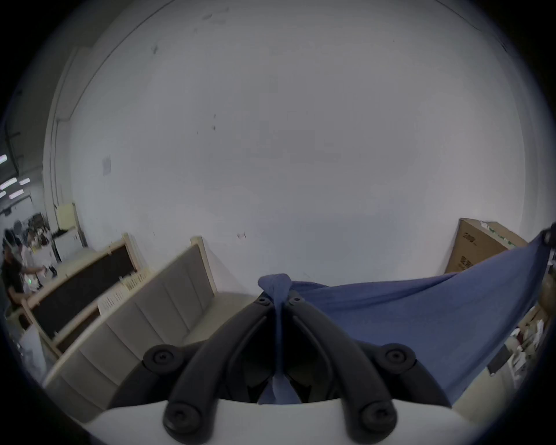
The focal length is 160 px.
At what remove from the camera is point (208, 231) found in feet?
2.783

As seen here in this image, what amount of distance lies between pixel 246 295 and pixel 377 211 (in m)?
0.848

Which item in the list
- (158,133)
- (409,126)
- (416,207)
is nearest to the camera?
(409,126)

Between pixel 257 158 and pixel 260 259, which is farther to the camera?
pixel 260 259

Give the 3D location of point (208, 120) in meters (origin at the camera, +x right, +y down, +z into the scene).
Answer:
(-0.338, -0.499, 0.650)

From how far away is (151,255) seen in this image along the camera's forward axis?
3.414 feet

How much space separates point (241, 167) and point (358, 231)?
61.0 centimetres

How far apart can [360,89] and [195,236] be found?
3.668 feet

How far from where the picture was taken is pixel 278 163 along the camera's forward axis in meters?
0.674

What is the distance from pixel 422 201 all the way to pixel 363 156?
37.7 cm

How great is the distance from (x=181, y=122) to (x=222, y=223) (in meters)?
0.600

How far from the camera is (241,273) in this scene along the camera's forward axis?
2.955 ft

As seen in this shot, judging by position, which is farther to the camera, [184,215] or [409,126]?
[184,215]

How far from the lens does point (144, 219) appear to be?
36.64 inches

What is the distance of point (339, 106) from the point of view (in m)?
0.545

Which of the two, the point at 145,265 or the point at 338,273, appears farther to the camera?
the point at 145,265

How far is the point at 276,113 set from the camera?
601 mm

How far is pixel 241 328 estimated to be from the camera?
0.066 metres

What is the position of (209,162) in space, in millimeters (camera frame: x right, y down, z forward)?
(-336, -293, 723)

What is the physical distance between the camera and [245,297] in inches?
36.00

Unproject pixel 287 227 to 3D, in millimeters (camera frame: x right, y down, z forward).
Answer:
(43, 18, 761)

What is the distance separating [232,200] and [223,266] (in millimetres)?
402

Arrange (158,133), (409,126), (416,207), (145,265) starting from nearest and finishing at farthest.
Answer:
1. (409,126)
2. (416,207)
3. (158,133)
4. (145,265)
